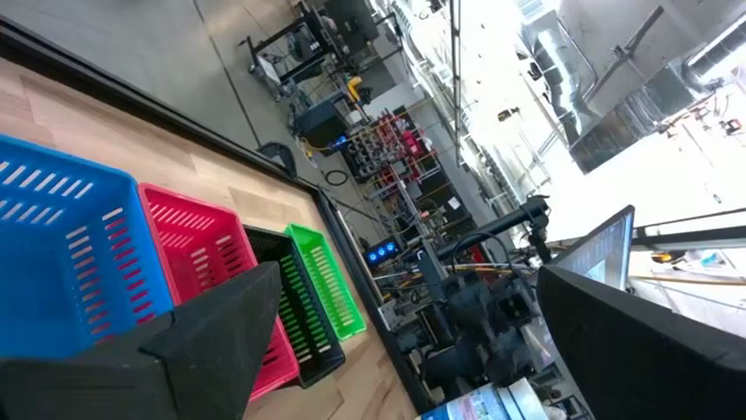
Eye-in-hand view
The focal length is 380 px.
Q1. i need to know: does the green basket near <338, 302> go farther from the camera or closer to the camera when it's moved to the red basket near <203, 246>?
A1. closer

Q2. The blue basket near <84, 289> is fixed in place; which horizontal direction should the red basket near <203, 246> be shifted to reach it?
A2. left

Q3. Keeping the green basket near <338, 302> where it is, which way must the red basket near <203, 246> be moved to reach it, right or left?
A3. right

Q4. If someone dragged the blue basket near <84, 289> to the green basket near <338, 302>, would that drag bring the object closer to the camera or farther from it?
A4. farther

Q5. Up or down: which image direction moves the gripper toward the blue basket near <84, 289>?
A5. down

